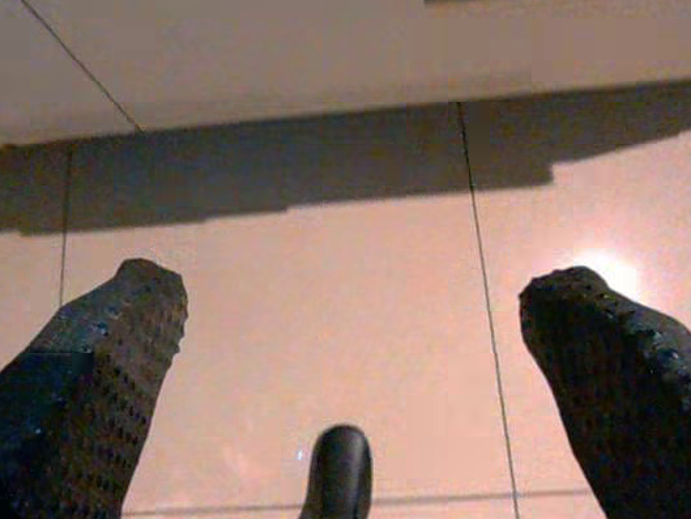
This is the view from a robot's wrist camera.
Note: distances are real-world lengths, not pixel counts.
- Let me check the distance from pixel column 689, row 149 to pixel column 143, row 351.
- roughly 32.4 inches
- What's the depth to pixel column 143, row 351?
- roughly 3.1 inches
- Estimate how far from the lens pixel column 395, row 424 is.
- roughly 25.9 inches
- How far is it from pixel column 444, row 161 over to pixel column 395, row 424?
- roughly 14.2 inches
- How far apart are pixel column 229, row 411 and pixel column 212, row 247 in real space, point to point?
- roughly 8.6 inches
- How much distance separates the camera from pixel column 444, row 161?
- roughly 29.0 inches
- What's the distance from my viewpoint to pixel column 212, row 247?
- roughly 28.3 inches
